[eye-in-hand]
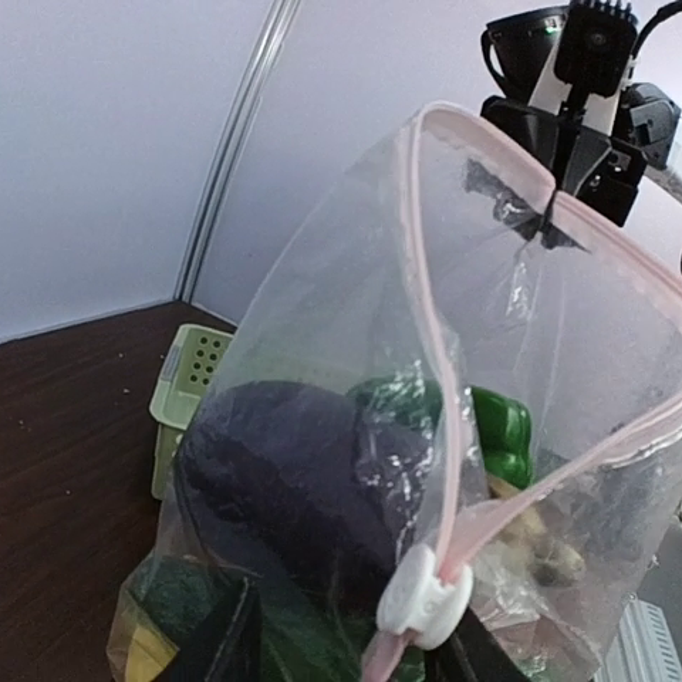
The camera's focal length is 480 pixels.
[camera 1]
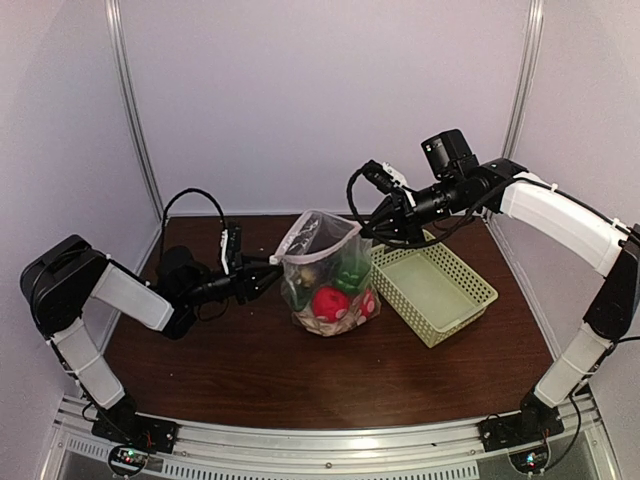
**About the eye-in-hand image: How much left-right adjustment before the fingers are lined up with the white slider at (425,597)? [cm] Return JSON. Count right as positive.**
{"right_cm": 1.3}

